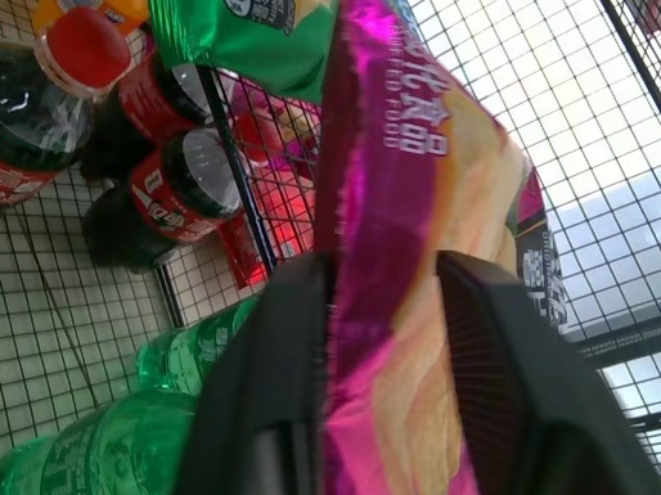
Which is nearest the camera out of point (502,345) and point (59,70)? Point (502,345)
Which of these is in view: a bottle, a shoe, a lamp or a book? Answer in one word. Bottle
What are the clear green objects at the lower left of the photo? They are green plastic bottles.
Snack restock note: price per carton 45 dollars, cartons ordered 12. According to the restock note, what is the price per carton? The price per carton is 45 dollars.
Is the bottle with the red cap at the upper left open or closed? It is closed, with its cap on.
